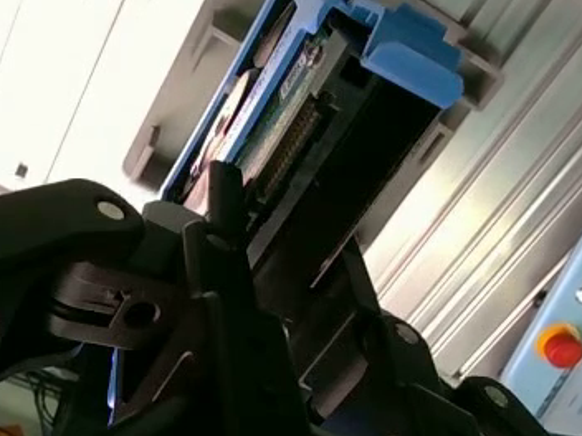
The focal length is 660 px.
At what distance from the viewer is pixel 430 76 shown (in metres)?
0.129

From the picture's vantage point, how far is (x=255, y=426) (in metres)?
0.079

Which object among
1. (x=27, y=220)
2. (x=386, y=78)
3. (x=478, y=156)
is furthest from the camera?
(x=478, y=156)

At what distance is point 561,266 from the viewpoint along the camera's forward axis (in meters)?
0.587

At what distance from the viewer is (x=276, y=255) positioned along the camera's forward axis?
14.5cm

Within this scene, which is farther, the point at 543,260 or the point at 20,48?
the point at 543,260

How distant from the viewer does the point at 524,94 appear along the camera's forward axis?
1.692ft

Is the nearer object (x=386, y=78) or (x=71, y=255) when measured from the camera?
(x=71, y=255)

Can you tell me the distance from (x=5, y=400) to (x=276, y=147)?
5.095 feet

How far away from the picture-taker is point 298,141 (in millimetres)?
143

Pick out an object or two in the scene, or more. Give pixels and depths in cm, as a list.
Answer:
- blue-railed disk [310, 104]: 14.1 cm

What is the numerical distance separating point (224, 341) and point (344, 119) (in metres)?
0.062

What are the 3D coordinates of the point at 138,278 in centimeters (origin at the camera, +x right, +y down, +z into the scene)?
(-2.5, 1.0, 10.6)

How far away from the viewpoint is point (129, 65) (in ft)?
1.576

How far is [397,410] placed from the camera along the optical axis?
10.3 centimetres

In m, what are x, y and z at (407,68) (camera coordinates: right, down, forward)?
(0.021, -0.028, 0.128)

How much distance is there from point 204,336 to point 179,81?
1.351ft

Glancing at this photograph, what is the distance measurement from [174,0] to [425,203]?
251mm
